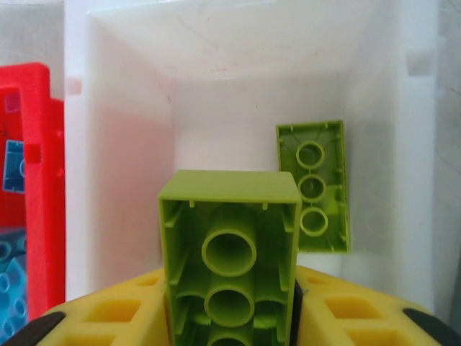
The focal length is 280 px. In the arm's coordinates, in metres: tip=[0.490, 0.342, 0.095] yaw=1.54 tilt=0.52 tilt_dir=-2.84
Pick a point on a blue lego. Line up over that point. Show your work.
Blue lego: pixel (15, 166)
Going straight down, the gripper lands at: (231, 280)
Offset right in the picture ≈ -0.141 m
Offset up in the picture ≈ 0.044 m
Picture right, in the arm's axes = (cos(yaw), sin(yaw)) = (cos(1.54), sin(1.54)) = (0.031, 1.000)
Picture up, in the arm's axes = (-sin(yaw), cos(yaw)) = (-1.000, 0.031)
Move = offset right × picture right + offset up × picture up = -0.141 × (0.031, 1.000) + 0.044 × (-1.000, 0.031) = (-0.048, -0.140) m
Goal = tip + move = (0.490, 0.342) + (-0.048, -0.140) = (0.442, 0.202) m
Distance to move = √((-0.048)² + (-0.140)²) = 0.148 m
Already lined up (within 0.02 m)? 0.148 ≥ 0.02, so no
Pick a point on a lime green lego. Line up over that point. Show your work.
Lime green lego: pixel (229, 223)
Going straight down, the gripper lands at: (231, 280)
Offset right in the picture ≈ 0.004 m
Offset up in the picture ≈ 0.022 m
Picture right, in the arm's axes = (cos(yaw), sin(yaw)) = (cos(1.54), sin(1.54)) = (0.031, 1.000)
Picture up, in the arm's axes = (-sin(yaw), cos(yaw)) = (-1.000, 0.031)
Move = offset right × picture right + offset up × picture up = 0.004 × (0.031, 1.000) + 0.022 × (-1.000, 0.031) = (-0.022, 0.005) m
Goal = tip + move = (0.490, 0.342) + (-0.022, 0.005) = (0.468, 0.347) m
Distance to move = √((-0.022)² + 0.005²) = 0.023 m
Already lined up (within 0.02 m)? 0.023 ≥ 0.02, so no
